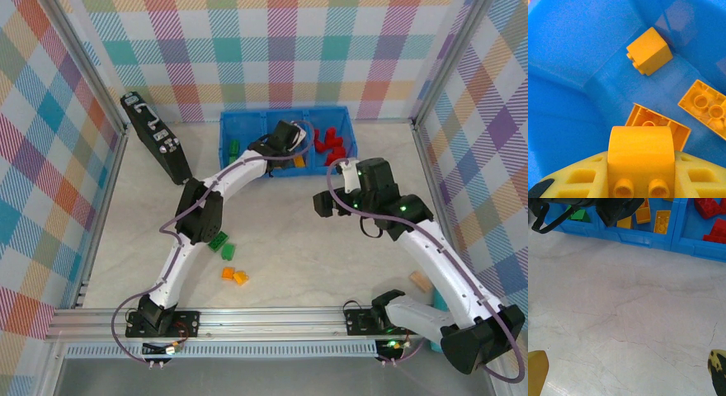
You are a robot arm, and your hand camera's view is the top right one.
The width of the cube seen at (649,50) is 4 cm.
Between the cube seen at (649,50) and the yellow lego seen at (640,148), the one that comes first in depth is the yellow lego.
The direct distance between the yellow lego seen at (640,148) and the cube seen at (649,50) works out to 12 cm.
